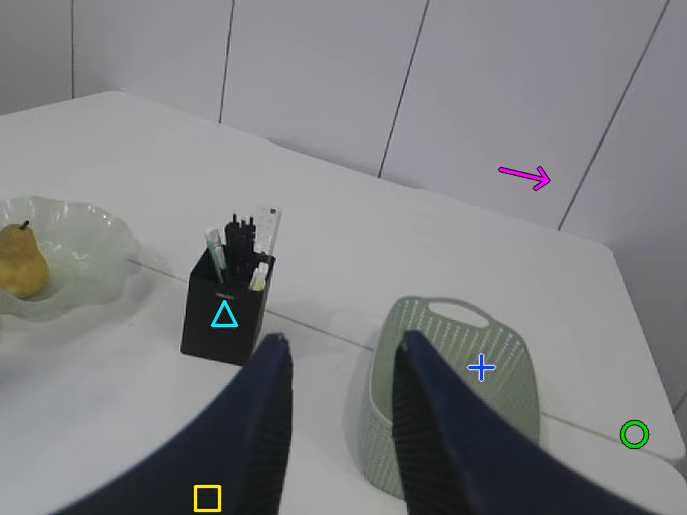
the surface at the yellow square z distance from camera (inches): 2.4
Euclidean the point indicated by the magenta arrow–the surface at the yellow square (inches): 42.6
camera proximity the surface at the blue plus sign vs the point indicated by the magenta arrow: surface at the blue plus sign
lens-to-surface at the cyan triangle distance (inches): 21.2
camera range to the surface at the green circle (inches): 23.9
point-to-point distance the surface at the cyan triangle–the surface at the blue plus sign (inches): 11.6
